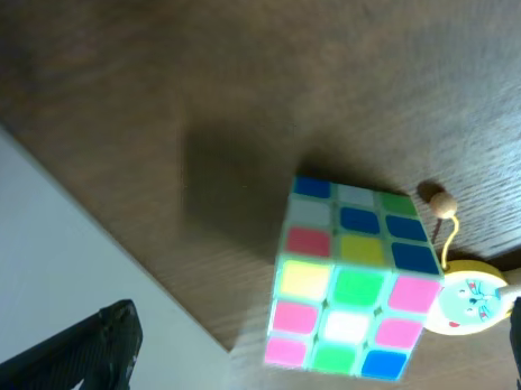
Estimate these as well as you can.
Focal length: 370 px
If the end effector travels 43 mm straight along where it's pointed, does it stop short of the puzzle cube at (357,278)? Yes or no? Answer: No.
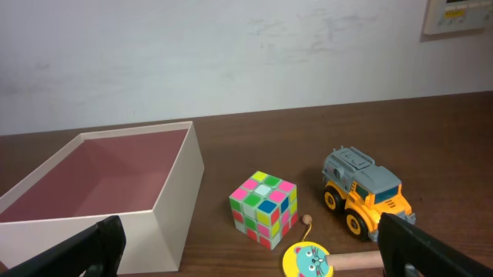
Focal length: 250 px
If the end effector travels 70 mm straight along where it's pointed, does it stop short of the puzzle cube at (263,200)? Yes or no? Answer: Yes.
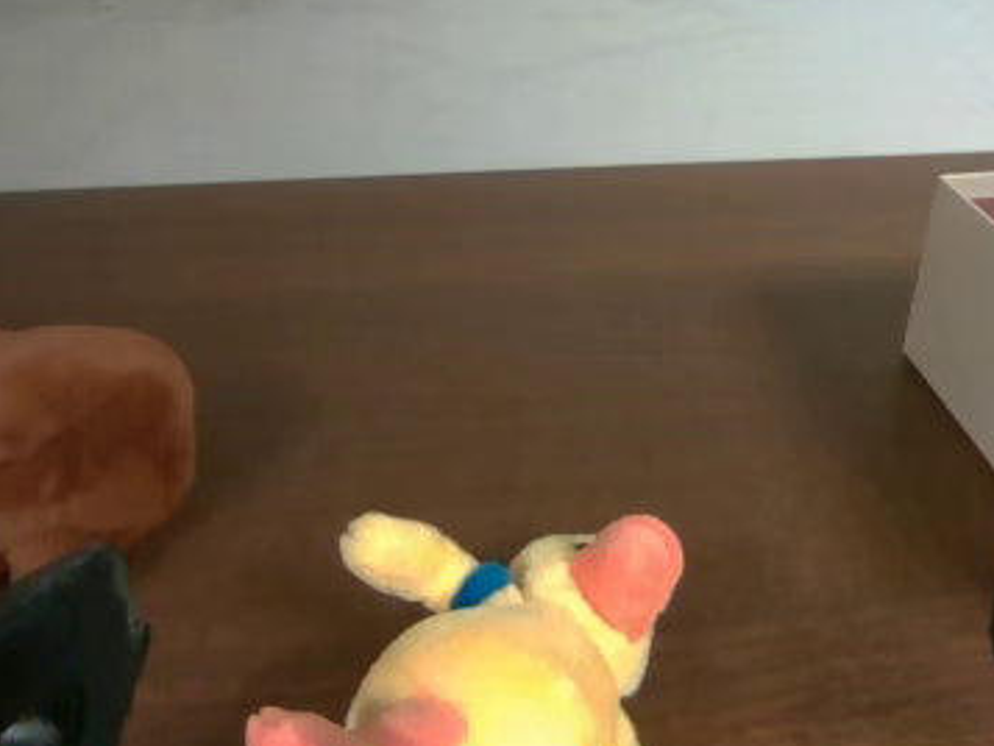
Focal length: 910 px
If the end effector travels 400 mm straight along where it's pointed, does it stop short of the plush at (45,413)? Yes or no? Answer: No.
